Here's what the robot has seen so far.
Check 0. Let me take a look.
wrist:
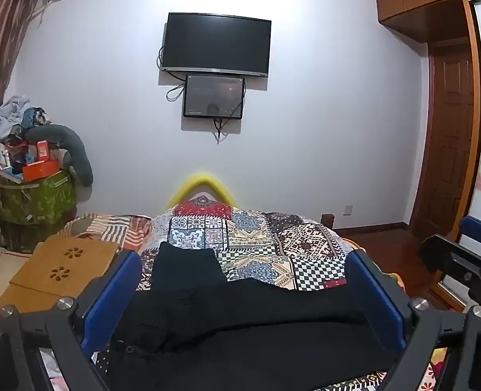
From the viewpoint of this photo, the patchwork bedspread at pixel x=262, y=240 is 89.0 cm away.
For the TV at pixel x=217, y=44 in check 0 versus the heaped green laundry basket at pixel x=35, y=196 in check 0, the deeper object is the TV.
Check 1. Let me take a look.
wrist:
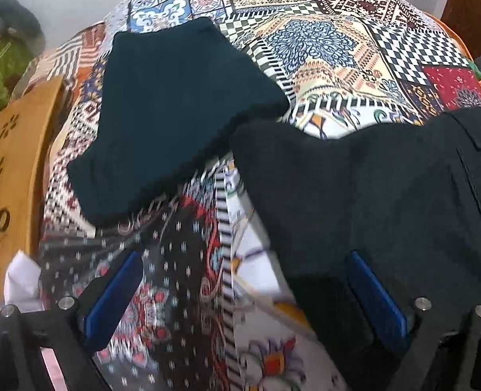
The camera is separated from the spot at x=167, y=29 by 33.7 cm.
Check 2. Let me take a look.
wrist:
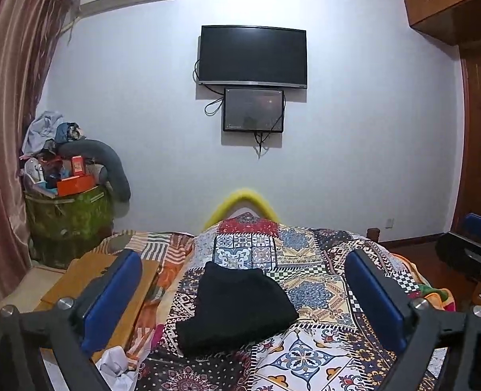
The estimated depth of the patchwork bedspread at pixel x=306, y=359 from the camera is 35.1 cm.
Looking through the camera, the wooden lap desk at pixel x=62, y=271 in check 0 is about 61.8 cm away.
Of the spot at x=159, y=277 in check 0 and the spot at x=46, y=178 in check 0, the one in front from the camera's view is the spot at x=159, y=277 in check 0.
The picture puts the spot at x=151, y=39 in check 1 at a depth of 32.6 cm.
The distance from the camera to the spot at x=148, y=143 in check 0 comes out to 157.7 cm.
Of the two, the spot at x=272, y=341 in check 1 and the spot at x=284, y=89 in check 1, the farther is the spot at x=284, y=89 in check 1.
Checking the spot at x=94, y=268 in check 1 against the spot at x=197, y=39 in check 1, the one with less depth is the spot at x=94, y=268 in check 1.
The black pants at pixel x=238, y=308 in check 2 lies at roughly 54.5 cm from the camera.
